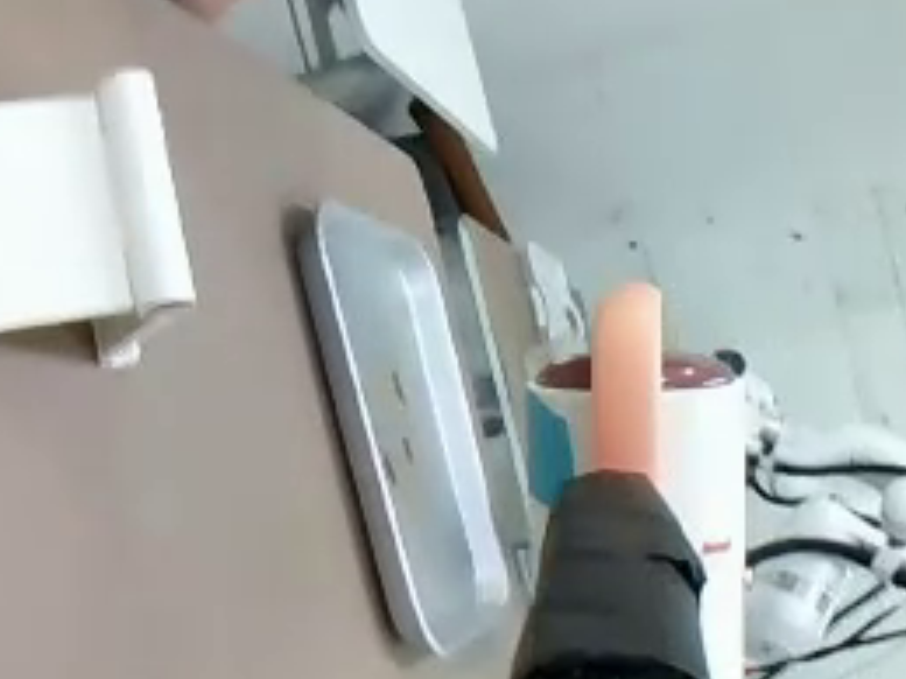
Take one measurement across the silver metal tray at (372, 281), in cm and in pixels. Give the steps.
Physical size ≈ 36.5 cm
Opposite edges: (353, 211), (462, 646)
Apparent size = √((462 − 353)² + (646 − 211)²) = 448 px
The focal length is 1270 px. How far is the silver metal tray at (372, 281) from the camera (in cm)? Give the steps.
Distance from the camera = focal length × physical size / apparent size = 1270 × 36.5 / 448 = 103.5 cm
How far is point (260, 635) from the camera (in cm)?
72.1
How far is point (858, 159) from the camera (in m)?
3.704
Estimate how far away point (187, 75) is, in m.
0.793
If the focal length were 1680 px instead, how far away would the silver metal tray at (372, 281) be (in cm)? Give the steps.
Distance from the camera = focal length × physical size / apparent size = 1680 × 36.5 / 448 = 136.9 cm
